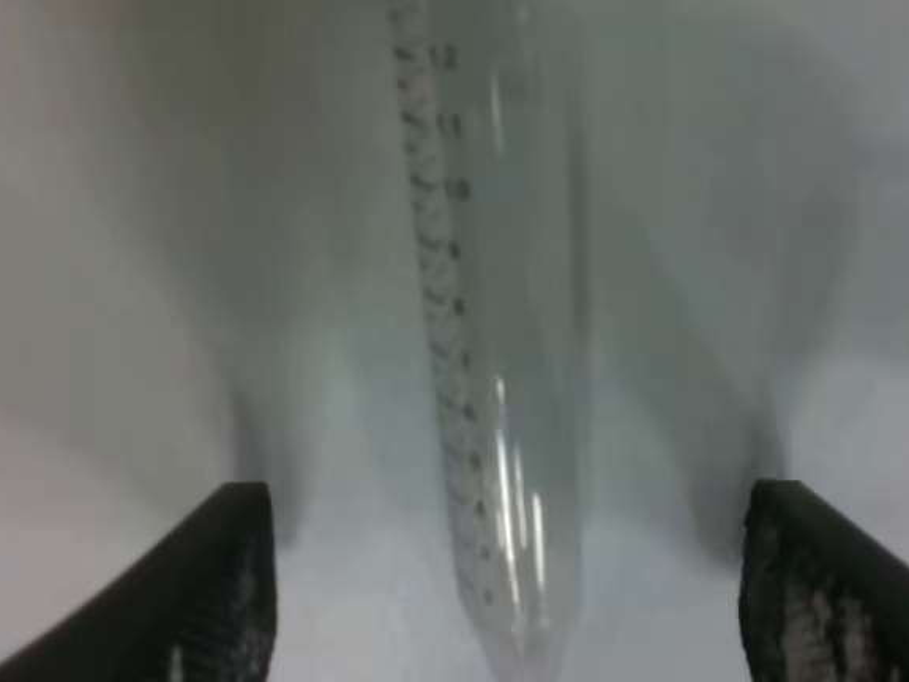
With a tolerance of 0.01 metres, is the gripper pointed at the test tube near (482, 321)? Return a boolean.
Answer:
False
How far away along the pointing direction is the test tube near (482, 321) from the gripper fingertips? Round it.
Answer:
About 0.01 metres.
